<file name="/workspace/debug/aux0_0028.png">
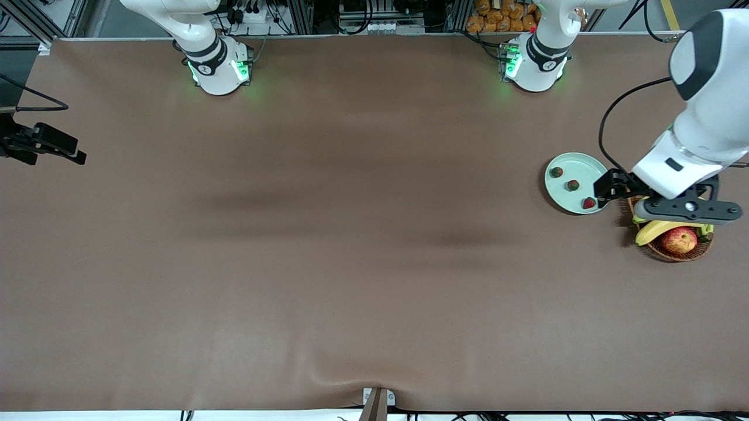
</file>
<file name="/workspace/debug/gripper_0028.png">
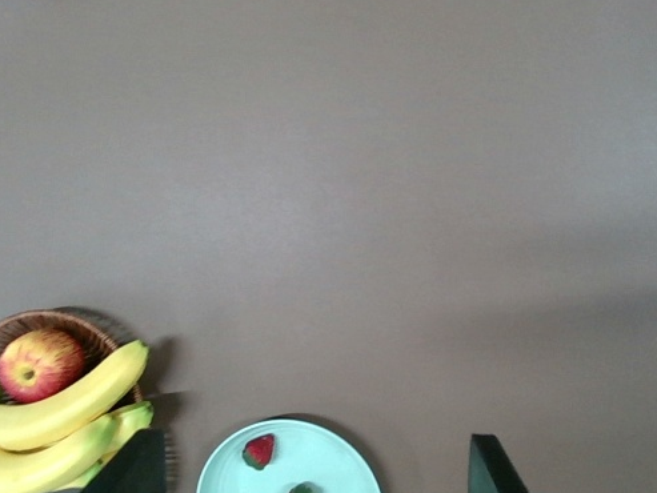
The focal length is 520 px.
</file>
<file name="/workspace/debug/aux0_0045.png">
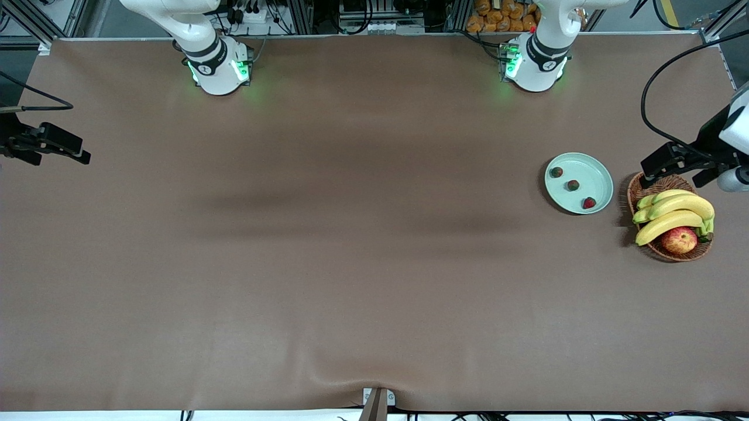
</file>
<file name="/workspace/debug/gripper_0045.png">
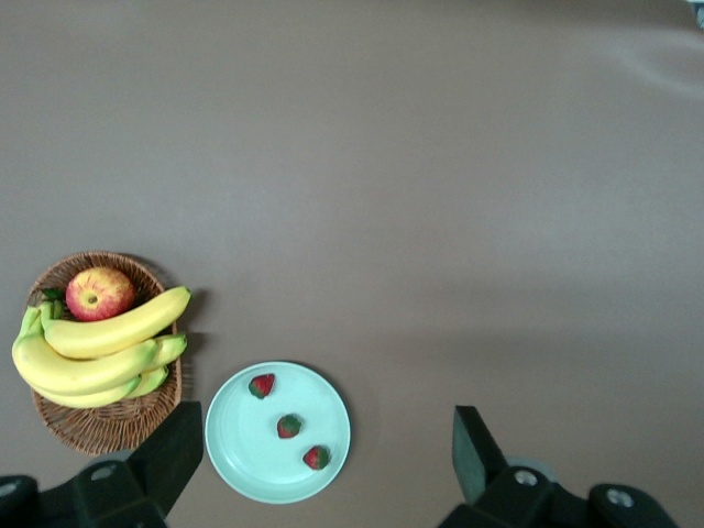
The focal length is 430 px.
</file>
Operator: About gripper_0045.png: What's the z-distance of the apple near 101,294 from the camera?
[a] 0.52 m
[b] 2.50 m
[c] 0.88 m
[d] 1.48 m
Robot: [a] 0.52 m
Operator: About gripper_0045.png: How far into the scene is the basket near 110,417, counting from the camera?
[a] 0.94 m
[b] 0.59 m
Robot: [b] 0.59 m
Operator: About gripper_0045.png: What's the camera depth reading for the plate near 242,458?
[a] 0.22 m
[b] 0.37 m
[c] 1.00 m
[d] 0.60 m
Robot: [d] 0.60 m
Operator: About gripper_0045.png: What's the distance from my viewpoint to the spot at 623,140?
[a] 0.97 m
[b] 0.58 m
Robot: [b] 0.58 m
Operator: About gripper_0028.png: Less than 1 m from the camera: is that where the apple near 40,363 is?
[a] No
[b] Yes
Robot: [b] Yes
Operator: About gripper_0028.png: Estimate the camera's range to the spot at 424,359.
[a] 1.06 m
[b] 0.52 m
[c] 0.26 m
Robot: [b] 0.52 m
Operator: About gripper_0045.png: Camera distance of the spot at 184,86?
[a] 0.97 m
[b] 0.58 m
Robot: [b] 0.58 m
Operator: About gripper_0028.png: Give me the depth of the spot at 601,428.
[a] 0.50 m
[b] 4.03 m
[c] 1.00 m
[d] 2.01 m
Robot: [a] 0.50 m
